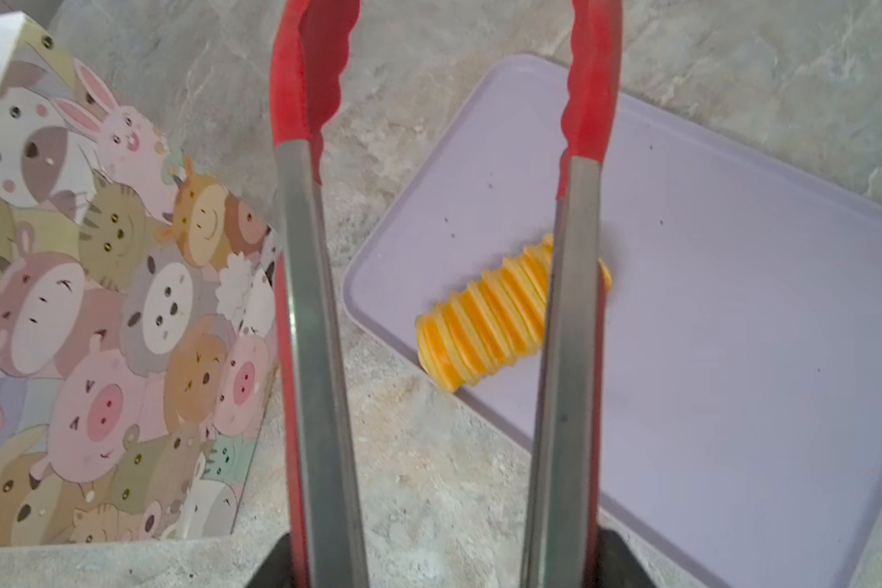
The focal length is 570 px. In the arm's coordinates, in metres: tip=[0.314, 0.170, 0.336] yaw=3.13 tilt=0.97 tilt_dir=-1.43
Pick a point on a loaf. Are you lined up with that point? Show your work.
Loaf: pixel (489, 325)
Where the gripper would land if it went straight down: (551, 561)
Offset right in the image ≈ -0.028 m
Offset up in the image ≈ 0.134 m
Image right, in the arm's axes = (cos(yaw), sin(yaw)) = (cos(3.13), sin(3.13)) = (-1.000, 0.012)
Image up, in the arm's axes = (-sin(yaw), cos(yaw)) = (-0.012, -1.000)
Move = offset right × image right + offset up × image up = -0.028 × (-1.000, 0.012) + 0.134 × (-0.012, -1.000) = (0.026, -0.134) m
Target = tip + move = (0.314, 0.170) + (0.026, -0.134) = (0.340, 0.036) m
Length of the move = √(0.026² + (-0.134)²) = 0.136 m
Lined up (within 0.02 m)? 0.136 ≥ 0.02, so no
